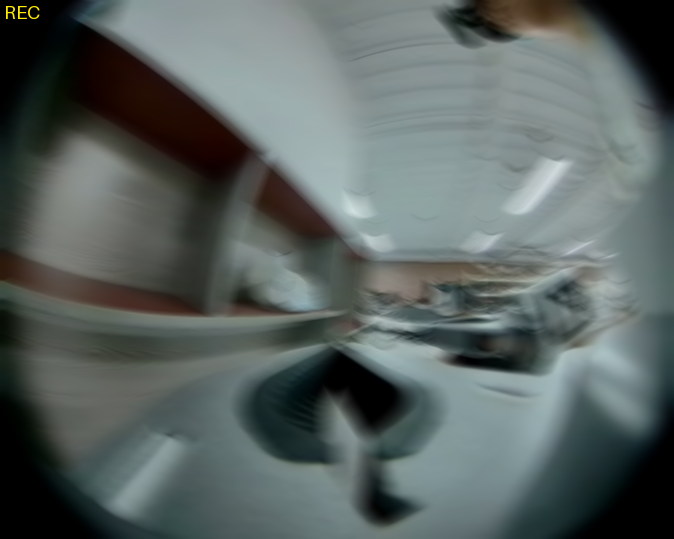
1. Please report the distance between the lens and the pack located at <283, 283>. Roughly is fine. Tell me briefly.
I'd say 0.25 meters.
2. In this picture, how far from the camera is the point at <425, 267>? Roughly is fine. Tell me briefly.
Its depth is about 4.70 meters.
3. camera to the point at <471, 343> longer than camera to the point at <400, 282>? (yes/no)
no
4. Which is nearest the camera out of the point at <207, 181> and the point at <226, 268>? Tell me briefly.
The point at <226, 268> is closer.
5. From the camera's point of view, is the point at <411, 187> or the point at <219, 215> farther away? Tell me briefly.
It would be the point at <411, 187>.
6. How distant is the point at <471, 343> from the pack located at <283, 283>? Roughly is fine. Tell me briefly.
I'd say 0.26 meters.
